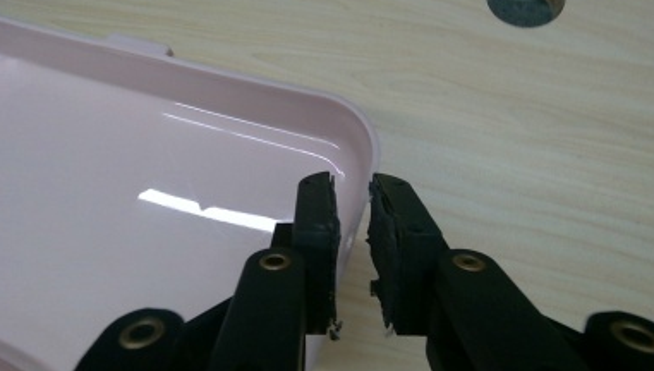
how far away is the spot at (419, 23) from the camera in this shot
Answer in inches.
About 10.0in
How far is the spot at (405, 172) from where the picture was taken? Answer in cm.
About 22.7cm
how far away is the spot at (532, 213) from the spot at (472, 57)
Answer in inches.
About 4.2in
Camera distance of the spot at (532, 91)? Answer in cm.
About 23.3cm
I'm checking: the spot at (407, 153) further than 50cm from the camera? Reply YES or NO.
NO
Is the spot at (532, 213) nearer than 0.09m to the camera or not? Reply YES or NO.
NO
